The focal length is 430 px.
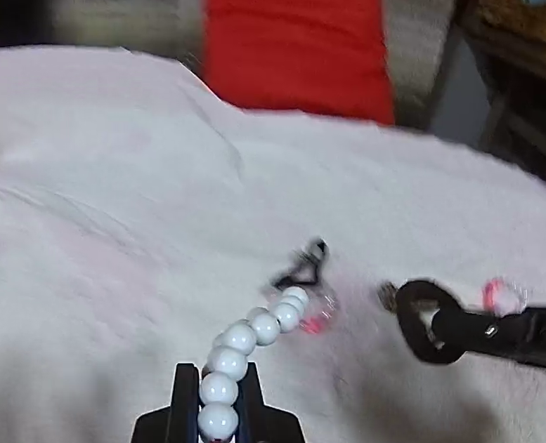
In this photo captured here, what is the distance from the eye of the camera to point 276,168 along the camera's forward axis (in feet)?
1.679

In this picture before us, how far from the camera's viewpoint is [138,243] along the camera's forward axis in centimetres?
34.5

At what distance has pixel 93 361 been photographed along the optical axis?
243 millimetres

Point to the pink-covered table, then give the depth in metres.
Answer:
(83,220), 0.361 metres

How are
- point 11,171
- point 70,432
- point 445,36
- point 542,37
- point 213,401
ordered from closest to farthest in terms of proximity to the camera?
point 213,401 → point 70,432 → point 11,171 → point 542,37 → point 445,36

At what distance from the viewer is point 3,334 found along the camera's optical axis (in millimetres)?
241

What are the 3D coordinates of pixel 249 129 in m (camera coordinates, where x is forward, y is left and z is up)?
(0.601, 0.031, 0.130)

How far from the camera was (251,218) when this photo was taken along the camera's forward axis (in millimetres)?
406

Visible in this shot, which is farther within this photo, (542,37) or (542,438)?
(542,37)

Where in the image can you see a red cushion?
(294, 44)

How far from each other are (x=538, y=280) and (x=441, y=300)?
282mm

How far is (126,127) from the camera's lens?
52.4 cm

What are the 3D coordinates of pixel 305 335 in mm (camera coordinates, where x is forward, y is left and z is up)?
(296, -24, -80)

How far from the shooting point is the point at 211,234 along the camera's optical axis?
374mm

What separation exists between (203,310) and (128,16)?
2.888 feet

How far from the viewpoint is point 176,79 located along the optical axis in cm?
60.7

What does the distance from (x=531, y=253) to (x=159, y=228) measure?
0.428 metres

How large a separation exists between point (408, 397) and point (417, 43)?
3.270ft

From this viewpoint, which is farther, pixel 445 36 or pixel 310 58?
pixel 445 36

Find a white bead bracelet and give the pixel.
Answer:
(245, 339)
